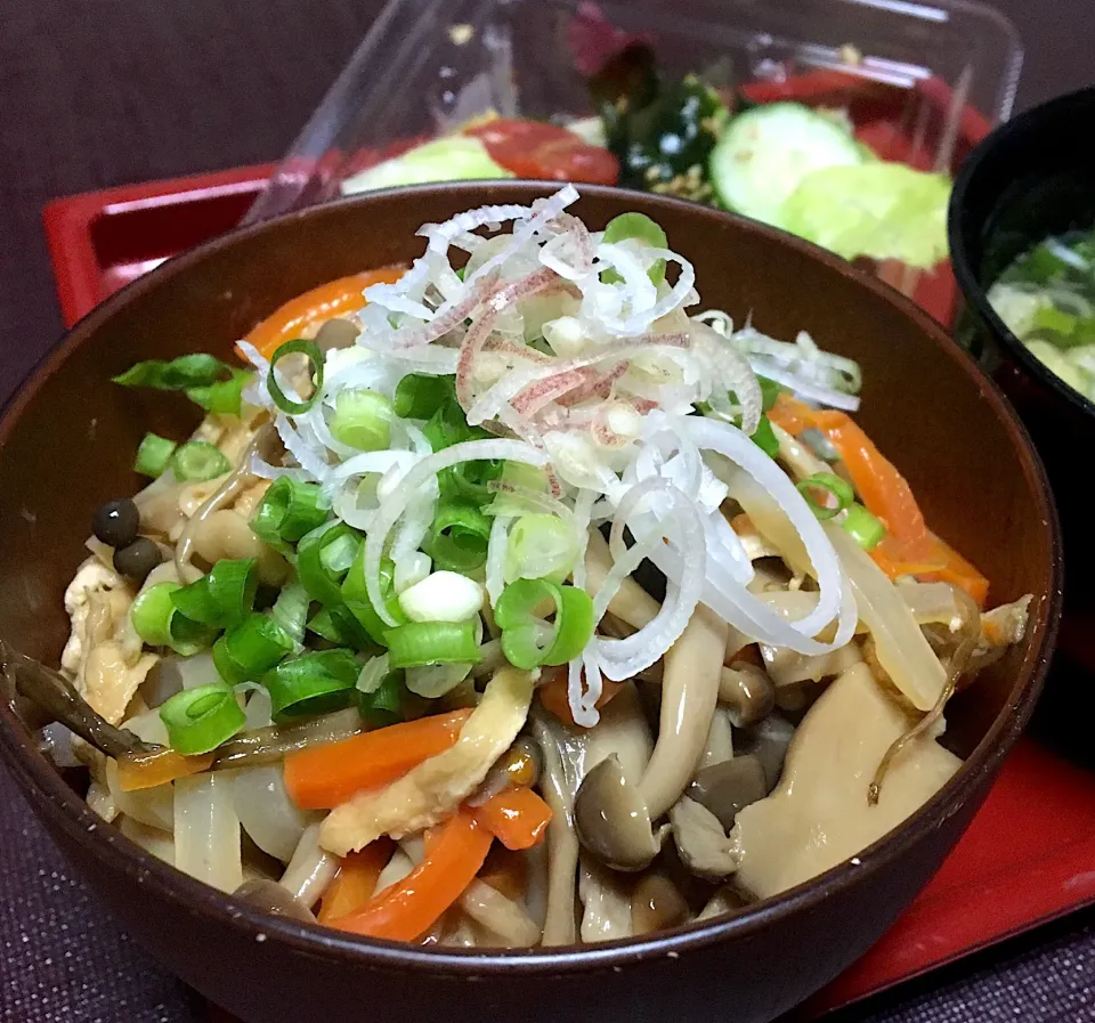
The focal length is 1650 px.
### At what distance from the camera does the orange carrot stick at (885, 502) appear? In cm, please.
23.0 cm

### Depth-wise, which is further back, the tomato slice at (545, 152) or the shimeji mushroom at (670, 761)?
The tomato slice

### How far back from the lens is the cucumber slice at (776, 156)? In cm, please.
35.4 cm

